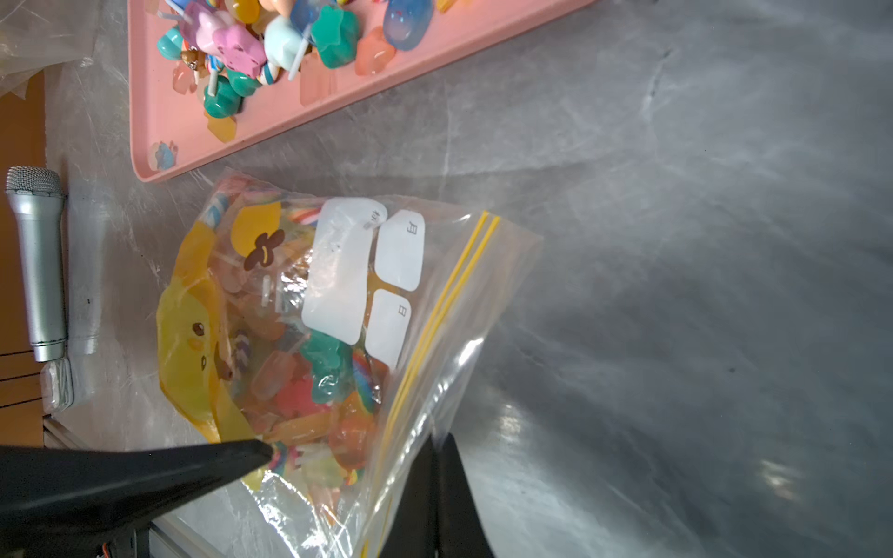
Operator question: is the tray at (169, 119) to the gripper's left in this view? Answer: Yep
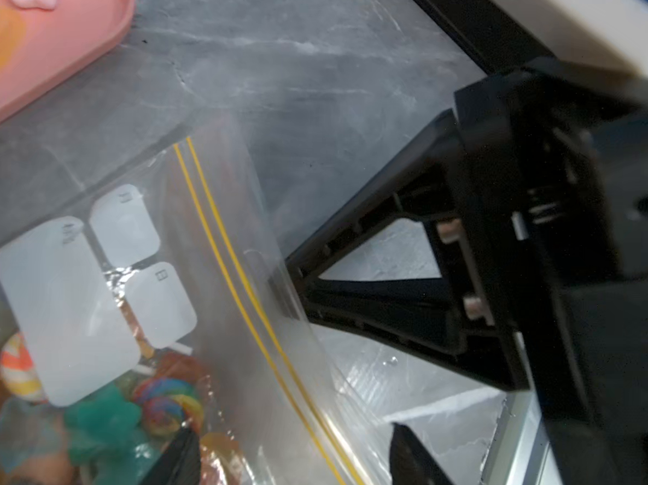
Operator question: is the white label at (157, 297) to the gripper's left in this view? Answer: Yep
